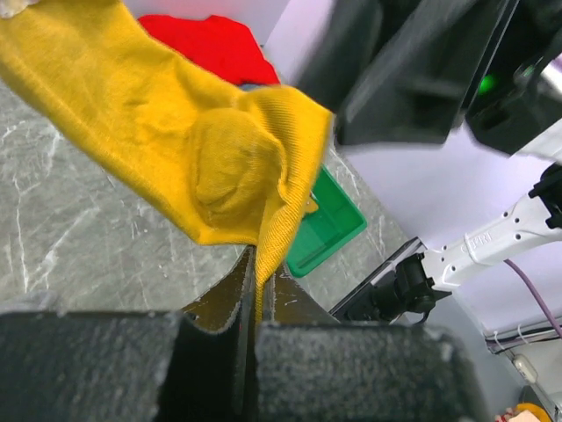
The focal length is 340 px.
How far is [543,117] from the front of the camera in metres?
0.244

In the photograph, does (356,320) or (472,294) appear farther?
(472,294)

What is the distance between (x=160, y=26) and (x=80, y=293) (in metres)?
0.564

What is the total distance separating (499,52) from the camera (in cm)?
23.3

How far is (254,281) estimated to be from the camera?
10.2 cm

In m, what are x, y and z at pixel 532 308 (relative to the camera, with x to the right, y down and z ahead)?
(0.566, 0.212, 0.761)

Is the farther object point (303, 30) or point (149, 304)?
point (303, 30)

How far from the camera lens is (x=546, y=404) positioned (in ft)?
2.600

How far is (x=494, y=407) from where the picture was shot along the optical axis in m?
0.695

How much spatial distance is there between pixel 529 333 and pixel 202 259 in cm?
73.2

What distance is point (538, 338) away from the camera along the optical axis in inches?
29.05

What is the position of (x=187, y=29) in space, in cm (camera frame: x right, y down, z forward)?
(-20.2, -40.1, 74.5)

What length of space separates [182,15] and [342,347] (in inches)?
35.63

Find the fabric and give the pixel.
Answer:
(219, 167)

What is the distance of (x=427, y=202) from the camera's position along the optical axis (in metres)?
0.840

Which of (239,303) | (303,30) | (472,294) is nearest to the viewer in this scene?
(239,303)

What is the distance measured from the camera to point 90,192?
480 millimetres

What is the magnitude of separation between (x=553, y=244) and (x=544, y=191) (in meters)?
0.369
